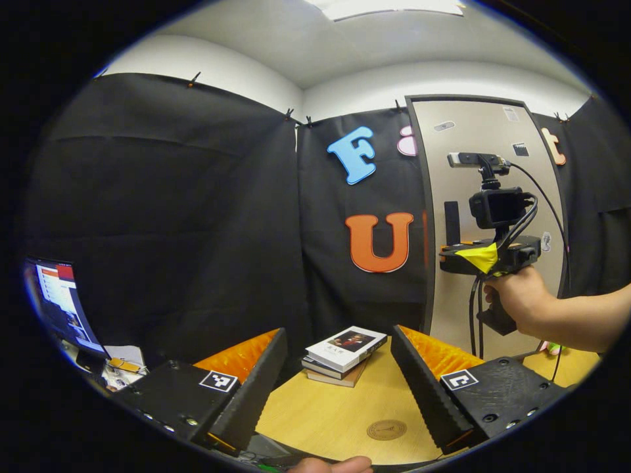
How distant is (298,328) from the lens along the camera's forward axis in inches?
38.65

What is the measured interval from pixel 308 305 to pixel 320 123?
1185 mm

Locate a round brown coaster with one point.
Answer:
(386, 429)

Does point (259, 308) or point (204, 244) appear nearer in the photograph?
point (204, 244)

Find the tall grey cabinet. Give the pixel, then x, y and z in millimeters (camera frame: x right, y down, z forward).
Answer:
[449, 180], at (288, -142, 376)

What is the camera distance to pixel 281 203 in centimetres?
99.2

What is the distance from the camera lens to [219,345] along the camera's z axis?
72.9 centimetres

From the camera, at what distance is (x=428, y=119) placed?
392 mm

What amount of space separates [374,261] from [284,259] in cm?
41.7

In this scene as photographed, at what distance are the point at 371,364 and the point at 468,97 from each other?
39.99 inches

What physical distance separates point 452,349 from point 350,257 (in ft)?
2.91

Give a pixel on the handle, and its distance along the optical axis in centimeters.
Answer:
(451, 223), 36.6 centimeters

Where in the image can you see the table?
[332, 407]

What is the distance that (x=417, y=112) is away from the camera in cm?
40.5

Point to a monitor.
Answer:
[58, 305]

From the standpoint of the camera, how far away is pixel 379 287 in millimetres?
884

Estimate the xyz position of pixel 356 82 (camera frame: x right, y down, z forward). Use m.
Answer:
(0.314, -1.633, 1.426)

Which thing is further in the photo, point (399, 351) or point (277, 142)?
point (277, 142)

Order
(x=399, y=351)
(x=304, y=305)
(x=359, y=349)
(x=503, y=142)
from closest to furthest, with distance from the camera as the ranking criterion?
(x=399, y=351) → (x=503, y=142) → (x=359, y=349) → (x=304, y=305)

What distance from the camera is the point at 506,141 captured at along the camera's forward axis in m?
0.30

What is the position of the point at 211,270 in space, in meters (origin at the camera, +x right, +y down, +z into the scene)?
(-0.424, 0.154, 0.765)

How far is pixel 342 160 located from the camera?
103.1cm
